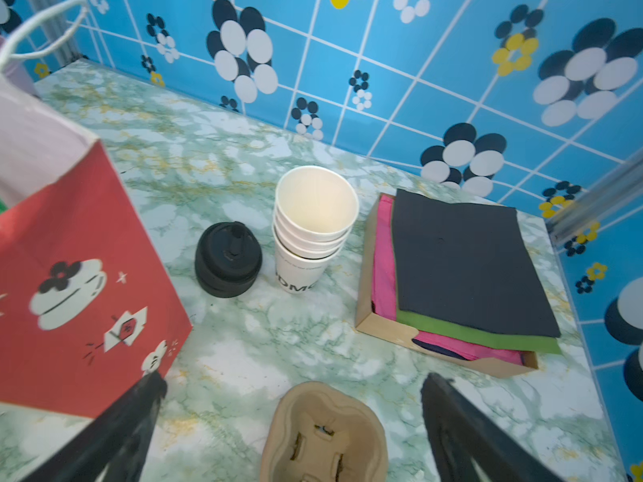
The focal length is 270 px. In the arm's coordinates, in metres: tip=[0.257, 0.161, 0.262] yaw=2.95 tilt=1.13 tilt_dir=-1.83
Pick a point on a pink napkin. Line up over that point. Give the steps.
Pink napkin: pixel (385, 275)
Where the gripper would land: (255, 433)
Gap right in the image ≈ 0.165 m
Gap up in the image ≈ 0.164 m
Image right, in the arm's axes = (cos(yaw), sin(yaw)) = (cos(2.95), sin(2.95)) = (-0.982, 0.190)
Image up, in the arm's axes = (-sin(yaw), cos(yaw)) = (-0.190, -0.982)
Move = gap right × image right + gap up × image up = 0.165 × (-0.982, 0.190) + 0.164 × (-0.190, -0.982) = (-0.193, -0.130) m
New position = tip + move = (0.257, 0.161) + (-0.193, -0.130) = (0.064, 0.031) m
Length of the move = √((-0.193)² + (-0.130)²) = 0.233 m
Lined up already (within 0.02 m)? 0.233 ≥ 0.02, so no
